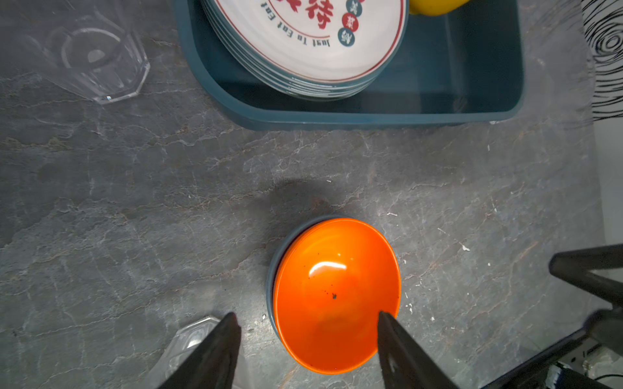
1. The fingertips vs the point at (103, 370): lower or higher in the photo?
In the photo, the fingertips appear higher than the point at (103, 370).
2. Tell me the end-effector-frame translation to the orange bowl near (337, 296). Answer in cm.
The hand-frame displacement from the fingertips to the orange bowl near (337, 296) is 3.1 centimetres right, 9.6 centimetres down and 9.5 centimetres forward.
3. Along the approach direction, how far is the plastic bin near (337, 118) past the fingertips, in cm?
About 10.8 centimetres, forward only.
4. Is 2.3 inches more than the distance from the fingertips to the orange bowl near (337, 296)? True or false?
false
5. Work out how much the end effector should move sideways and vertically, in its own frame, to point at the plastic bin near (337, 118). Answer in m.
It's 0.023 metres right and 0.065 metres up in the gripper's frame.
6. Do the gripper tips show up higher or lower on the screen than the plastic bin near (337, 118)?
In the frame, the gripper tips appear lower than the plastic bin near (337, 118).
